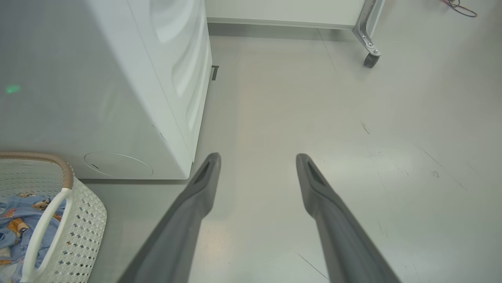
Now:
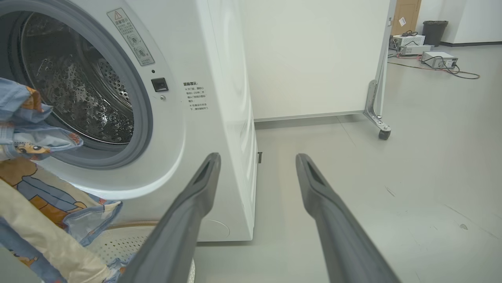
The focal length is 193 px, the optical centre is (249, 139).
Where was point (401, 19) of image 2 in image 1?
out of view
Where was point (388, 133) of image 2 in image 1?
[376, 58]
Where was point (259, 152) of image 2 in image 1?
[214, 66]
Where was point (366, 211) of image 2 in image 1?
[335, 149]
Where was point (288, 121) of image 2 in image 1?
[258, 30]
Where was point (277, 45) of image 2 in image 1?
out of view
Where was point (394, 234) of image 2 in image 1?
[361, 178]
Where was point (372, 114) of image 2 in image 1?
[363, 33]
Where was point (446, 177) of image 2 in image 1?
[426, 118]
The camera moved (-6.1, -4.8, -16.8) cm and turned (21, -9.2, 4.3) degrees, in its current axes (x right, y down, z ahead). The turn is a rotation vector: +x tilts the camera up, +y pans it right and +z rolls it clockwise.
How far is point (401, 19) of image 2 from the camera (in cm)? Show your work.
In image 1: out of view, so can't triangulate
Depth by eye ~ 217.2 cm
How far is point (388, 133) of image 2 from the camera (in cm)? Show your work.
In image 1: (376, 58)
Lens distortion: small
With the camera's turn undone = (376, 58) rotated by (-21, 9.2, -4.3) degrees = (406, 118)
Disparity in x = 406 - 388 = 18 px
Pixels from centre = 406 - 249 = 157 px
Depth = (focal length * move right - pixels from centre * move ahead) / disparity = (193 * (-6.1) - 157 * (-16.8)) / 18 = (-1177.3 - (-2637.6)) / 18 = 1460.3 / 18 = 81.1 cm
